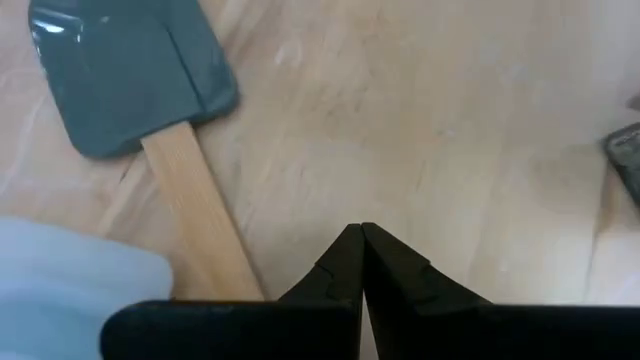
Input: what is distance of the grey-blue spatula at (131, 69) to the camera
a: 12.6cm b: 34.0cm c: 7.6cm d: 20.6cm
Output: a
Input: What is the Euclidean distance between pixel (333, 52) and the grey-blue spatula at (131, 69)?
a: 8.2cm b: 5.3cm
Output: a
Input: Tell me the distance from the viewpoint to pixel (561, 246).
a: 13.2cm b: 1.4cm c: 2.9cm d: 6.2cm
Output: a
